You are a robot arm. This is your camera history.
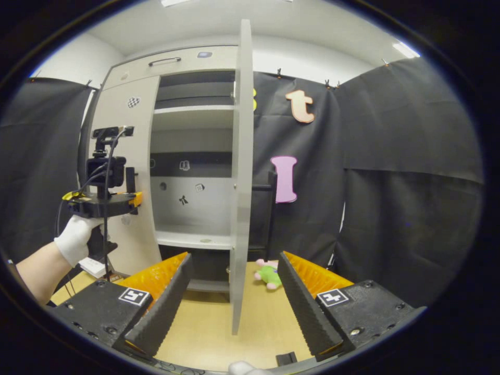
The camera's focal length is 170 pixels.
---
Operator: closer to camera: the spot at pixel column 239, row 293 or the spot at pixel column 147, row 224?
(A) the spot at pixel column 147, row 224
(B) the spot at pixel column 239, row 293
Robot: B
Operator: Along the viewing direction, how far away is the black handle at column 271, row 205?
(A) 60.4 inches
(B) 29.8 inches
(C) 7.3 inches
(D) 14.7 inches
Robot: C
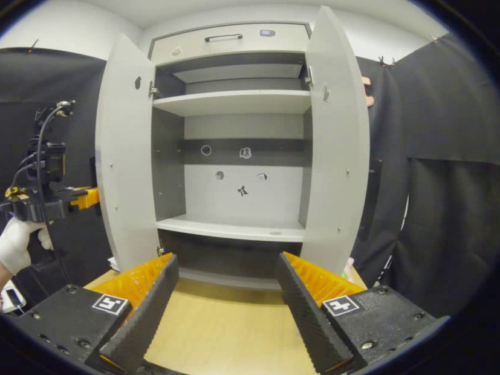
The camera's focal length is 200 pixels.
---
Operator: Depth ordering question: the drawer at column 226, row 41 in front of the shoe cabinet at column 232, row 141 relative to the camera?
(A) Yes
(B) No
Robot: A
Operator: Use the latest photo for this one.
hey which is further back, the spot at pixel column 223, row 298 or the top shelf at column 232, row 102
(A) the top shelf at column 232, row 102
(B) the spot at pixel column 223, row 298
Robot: B
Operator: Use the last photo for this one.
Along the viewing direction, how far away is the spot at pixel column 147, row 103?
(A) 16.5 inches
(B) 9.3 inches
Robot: A
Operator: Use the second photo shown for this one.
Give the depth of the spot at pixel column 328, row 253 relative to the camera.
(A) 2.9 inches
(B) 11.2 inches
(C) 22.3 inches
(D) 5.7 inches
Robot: B
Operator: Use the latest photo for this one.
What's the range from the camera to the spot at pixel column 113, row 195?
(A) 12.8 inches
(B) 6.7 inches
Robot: A
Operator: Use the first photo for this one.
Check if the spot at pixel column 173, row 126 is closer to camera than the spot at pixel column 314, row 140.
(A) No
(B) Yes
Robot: B
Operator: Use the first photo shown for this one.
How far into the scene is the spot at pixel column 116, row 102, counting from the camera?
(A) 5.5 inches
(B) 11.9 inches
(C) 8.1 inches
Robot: B
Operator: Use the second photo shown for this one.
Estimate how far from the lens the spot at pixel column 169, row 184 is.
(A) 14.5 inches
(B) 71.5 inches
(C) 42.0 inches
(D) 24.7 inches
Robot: D
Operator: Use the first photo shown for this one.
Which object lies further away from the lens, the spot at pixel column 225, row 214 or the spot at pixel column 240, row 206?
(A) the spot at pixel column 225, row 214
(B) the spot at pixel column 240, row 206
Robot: A
